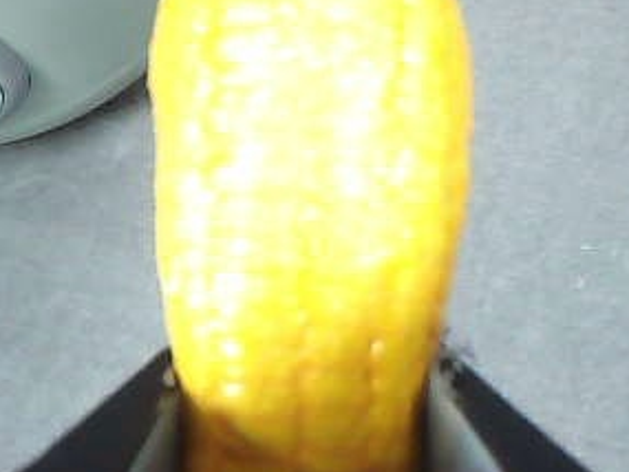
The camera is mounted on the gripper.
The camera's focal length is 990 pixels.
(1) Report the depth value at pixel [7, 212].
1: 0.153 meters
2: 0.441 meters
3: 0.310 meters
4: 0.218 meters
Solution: 2
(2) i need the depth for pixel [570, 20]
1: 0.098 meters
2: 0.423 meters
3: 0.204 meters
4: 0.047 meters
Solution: 2
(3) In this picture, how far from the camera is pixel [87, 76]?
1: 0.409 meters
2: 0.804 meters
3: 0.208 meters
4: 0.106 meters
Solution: 1
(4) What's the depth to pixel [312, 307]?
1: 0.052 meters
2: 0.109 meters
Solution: 2
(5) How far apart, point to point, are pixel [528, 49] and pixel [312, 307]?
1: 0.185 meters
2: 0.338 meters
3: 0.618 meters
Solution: 2
